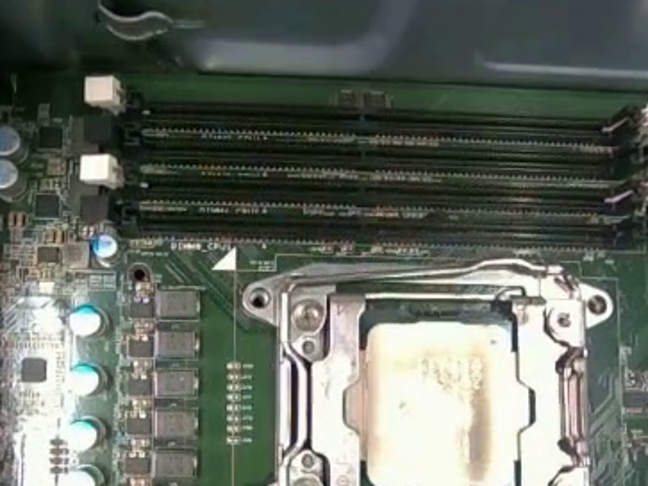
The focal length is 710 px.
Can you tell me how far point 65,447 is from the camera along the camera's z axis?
177 mm

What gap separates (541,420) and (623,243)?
2.23 inches

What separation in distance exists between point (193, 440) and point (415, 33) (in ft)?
0.40

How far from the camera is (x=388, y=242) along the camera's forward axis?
19.9 centimetres

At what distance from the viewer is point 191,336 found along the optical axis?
7.13 inches

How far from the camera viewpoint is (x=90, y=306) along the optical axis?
17.8 centimetres

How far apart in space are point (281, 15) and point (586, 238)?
0.10m

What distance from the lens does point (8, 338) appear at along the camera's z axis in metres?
0.18

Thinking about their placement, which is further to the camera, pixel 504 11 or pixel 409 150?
pixel 409 150

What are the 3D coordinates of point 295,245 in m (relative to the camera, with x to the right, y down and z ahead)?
(-0.008, 0.001, 0.197)

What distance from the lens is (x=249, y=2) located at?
17.9 cm

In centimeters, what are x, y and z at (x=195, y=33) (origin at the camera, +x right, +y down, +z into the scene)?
(-3.4, -5.5, 19.3)

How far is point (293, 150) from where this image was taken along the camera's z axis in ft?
0.65

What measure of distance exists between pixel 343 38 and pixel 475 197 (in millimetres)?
56

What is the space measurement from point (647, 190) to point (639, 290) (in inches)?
1.17

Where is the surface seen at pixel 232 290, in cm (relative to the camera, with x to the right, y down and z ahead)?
(-2.5, 1.3, 19.2)

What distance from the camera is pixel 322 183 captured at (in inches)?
7.81

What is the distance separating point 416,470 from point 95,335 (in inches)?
3.57

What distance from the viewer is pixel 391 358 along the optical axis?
0.608 feet

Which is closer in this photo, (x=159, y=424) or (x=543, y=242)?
(x=159, y=424)

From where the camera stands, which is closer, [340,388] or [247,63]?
[340,388]
